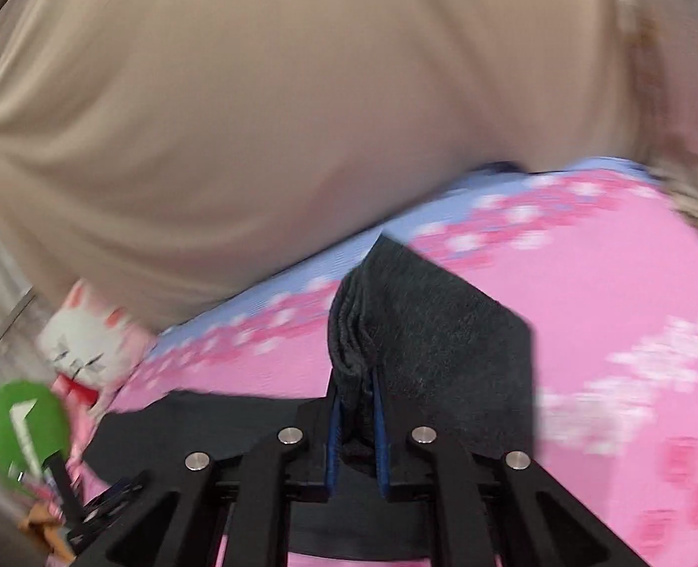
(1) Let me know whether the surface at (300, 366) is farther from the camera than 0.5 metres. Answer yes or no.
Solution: No
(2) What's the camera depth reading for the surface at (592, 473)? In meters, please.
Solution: I'd say 0.114 metres.
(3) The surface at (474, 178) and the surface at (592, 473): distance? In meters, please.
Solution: I get 0.461 metres.
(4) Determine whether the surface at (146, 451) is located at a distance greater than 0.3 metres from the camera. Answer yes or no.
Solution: Yes
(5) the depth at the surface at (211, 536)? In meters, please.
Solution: Maybe 0.049 metres.
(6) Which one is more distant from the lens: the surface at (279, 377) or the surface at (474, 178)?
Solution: The surface at (474, 178) is deeper.
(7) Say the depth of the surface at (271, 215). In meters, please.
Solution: Depth: 0.468 metres.
